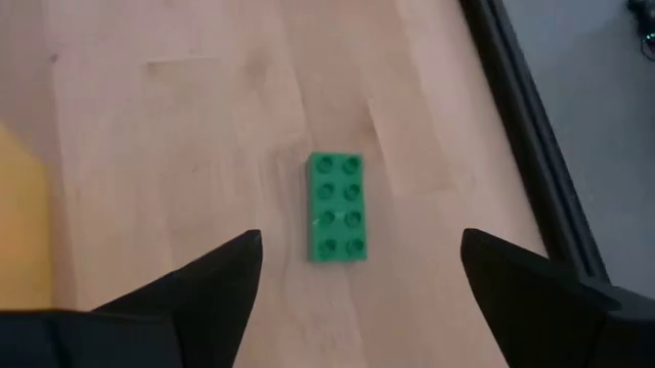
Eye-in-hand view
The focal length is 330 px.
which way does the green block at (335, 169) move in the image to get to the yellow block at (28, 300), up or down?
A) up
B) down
B
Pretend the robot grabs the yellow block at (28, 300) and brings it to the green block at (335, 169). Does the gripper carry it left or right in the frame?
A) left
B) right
B
